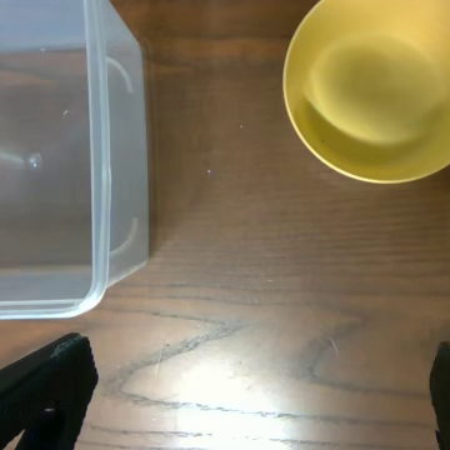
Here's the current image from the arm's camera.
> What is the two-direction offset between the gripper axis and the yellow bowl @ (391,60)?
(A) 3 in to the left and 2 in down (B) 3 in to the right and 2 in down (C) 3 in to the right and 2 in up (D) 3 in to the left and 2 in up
C
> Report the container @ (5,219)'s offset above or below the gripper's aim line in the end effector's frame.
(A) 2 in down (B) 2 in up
A
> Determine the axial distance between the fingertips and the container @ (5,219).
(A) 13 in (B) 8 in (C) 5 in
B
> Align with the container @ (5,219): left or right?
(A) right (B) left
B
